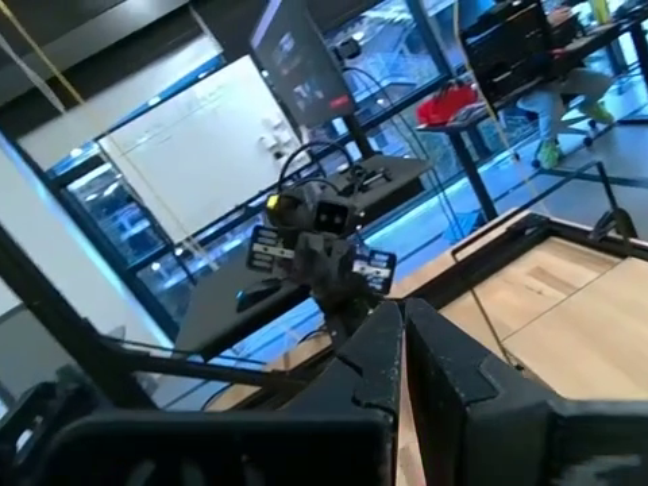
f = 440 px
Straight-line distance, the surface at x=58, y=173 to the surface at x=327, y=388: 159.1 in.
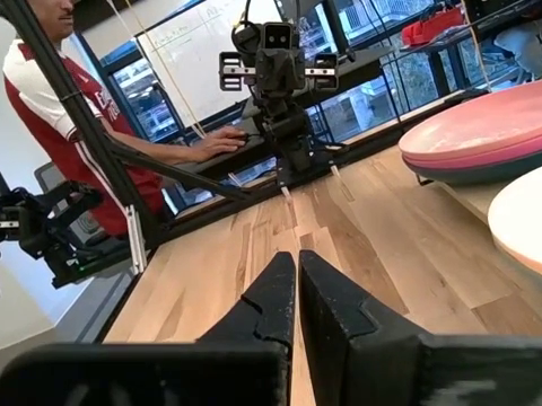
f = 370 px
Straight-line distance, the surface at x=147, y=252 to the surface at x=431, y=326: 25.4 in.
